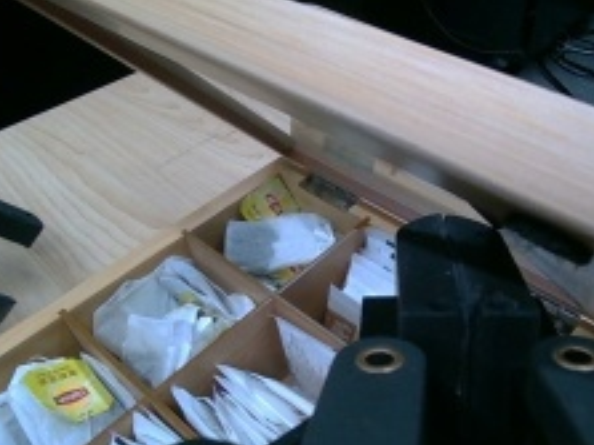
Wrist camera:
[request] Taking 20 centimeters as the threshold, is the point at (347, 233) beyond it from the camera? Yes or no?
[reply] yes
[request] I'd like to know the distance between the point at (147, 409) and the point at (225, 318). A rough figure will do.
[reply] Roughly 5 centimeters in a straight line.
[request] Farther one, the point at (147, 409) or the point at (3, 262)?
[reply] The point at (3, 262) is the farther one.
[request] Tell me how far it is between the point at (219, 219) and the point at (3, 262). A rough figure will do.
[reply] That's roughly 19 centimeters.
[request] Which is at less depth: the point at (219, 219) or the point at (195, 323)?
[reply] It's the point at (195, 323).
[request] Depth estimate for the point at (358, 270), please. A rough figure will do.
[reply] Its depth is about 30 centimeters.
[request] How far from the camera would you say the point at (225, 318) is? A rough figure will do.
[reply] About 28 centimeters from the camera.
